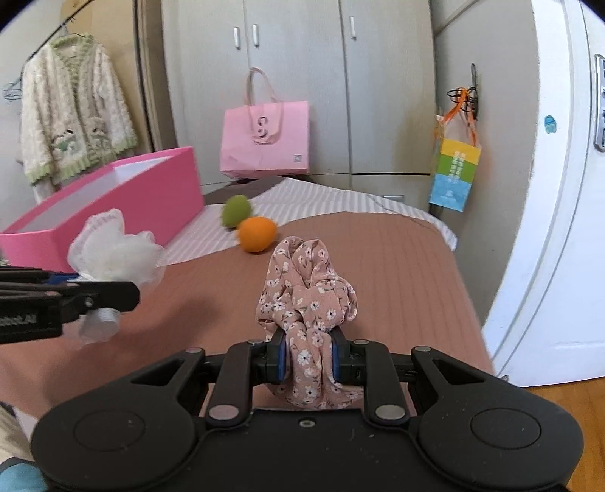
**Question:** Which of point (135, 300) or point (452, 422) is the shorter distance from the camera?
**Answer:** Point (452, 422).

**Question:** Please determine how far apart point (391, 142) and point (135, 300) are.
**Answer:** 1.065 m.

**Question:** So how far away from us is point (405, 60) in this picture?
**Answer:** 0.786 m.

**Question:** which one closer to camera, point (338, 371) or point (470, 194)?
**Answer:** Point (338, 371).

